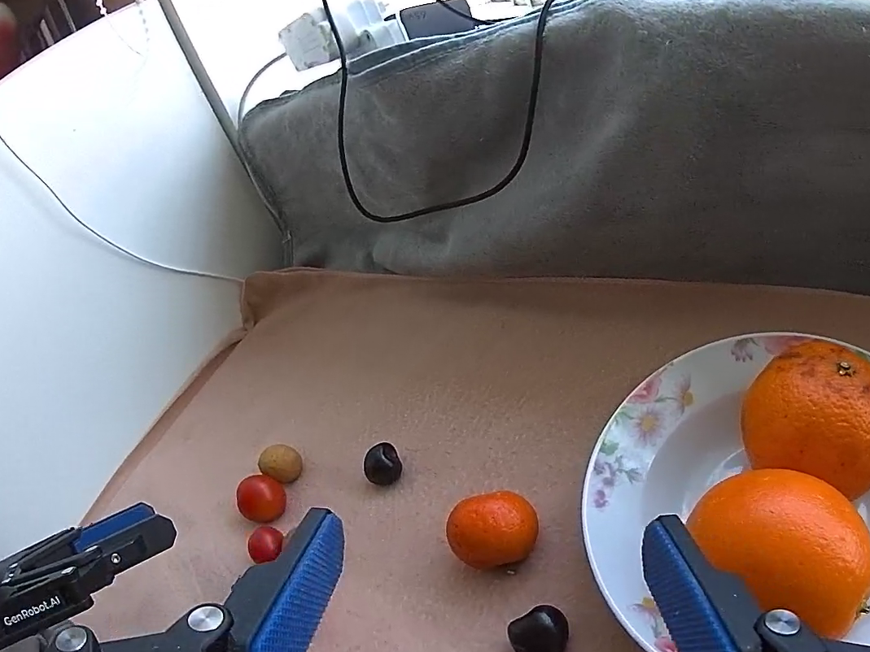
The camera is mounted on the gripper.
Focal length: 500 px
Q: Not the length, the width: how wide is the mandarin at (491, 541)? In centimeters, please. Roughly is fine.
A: 4 cm.
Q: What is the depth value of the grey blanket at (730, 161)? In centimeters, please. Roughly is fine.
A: 22 cm.
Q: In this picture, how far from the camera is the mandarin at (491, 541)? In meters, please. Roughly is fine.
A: 0.21 m.
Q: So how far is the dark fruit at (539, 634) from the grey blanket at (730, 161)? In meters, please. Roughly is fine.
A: 0.25 m.
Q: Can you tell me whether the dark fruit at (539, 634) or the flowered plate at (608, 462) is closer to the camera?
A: The dark fruit.
